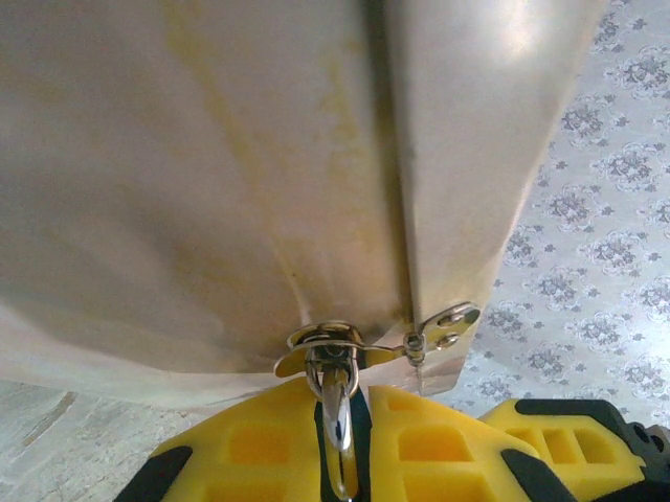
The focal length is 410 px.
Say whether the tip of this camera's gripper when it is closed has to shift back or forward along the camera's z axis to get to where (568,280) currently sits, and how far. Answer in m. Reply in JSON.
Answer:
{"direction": "forward", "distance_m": 0.491}

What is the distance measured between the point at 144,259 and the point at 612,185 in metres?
0.64

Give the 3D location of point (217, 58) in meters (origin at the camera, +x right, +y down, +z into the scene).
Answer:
(-0.011, -0.017, 0.037)

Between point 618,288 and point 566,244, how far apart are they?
0.304 ft

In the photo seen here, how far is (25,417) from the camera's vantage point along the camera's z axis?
5.57 inches

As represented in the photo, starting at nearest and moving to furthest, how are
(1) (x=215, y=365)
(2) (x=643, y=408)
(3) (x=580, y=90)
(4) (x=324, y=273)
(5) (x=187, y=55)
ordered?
(5) (x=187, y=55) → (4) (x=324, y=273) → (1) (x=215, y=365) → (3) (x=580, y=90) → (2) (x=643, y=408)

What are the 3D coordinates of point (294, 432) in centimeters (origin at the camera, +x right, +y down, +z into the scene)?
(-0.7, 3.0, 6.7)

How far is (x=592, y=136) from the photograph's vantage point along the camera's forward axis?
54.2 centimetres

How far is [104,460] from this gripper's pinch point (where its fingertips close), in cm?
14.6

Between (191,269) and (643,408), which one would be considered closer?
(191,269)

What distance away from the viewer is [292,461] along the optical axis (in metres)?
0.06

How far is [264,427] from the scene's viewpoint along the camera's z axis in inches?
2.77

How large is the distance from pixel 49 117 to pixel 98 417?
0.18 m

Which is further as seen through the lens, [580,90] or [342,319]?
[580,90]

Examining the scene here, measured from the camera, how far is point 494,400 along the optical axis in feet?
2.12

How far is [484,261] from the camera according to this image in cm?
6.8

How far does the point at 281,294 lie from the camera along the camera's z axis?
63mm

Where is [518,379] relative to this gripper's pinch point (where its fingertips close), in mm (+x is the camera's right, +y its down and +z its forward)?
(274, 162, 537)

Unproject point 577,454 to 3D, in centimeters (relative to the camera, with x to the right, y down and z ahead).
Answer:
(7.3, 6.2, 12.5)

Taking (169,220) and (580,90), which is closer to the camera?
(169,220)

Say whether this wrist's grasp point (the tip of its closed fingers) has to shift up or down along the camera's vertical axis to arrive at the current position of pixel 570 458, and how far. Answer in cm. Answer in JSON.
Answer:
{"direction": "down", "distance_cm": 2.8}

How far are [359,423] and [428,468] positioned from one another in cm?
1.5

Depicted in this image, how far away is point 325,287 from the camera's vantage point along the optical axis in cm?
6.2

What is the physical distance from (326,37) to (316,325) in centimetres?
4.7

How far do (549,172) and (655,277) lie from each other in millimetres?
203

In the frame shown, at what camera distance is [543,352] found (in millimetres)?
612

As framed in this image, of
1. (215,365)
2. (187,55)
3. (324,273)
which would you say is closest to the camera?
(187,55)
